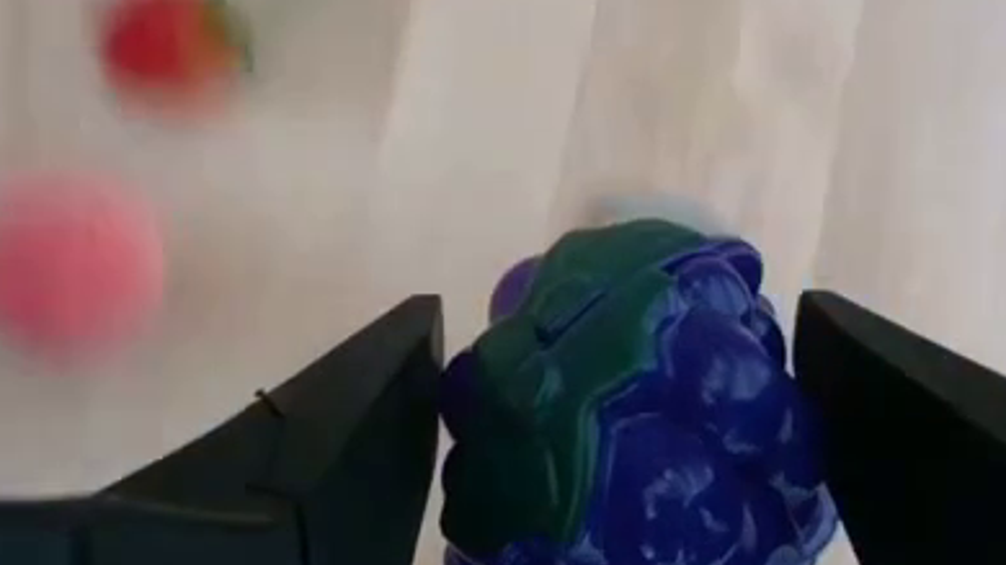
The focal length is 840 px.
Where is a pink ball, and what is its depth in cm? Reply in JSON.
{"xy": [65, 261], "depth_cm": 14.9}
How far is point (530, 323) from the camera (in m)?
0.091
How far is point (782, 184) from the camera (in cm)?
24.0
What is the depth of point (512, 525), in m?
0.083
